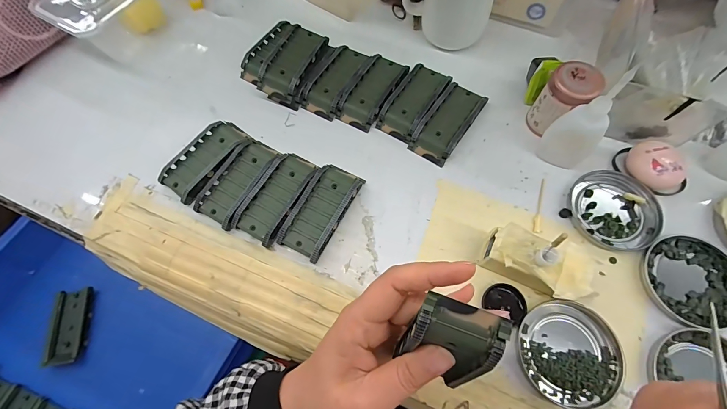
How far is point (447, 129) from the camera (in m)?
0.346
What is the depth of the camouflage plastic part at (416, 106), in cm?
37.0
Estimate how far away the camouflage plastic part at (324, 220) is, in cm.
32.3
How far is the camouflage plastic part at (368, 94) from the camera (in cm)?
37.8
